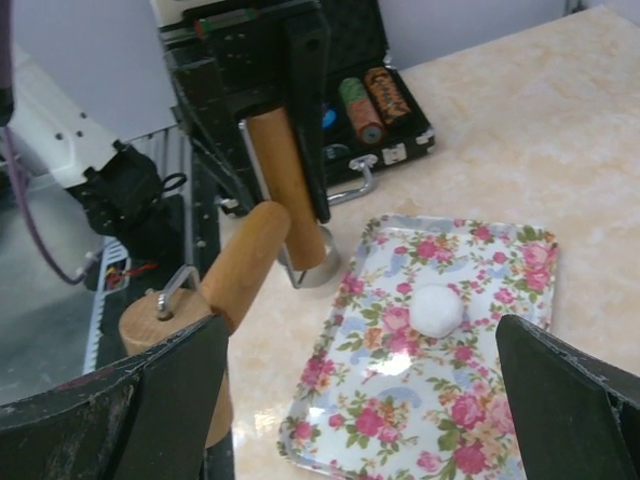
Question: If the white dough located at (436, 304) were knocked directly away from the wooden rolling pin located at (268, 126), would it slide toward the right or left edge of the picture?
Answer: Right.

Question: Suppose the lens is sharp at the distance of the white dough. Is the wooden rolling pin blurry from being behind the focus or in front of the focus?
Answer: In front of the focus.

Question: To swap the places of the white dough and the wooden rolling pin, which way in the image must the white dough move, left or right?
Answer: Left.

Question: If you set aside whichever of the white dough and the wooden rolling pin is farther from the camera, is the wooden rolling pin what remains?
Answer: Yes.

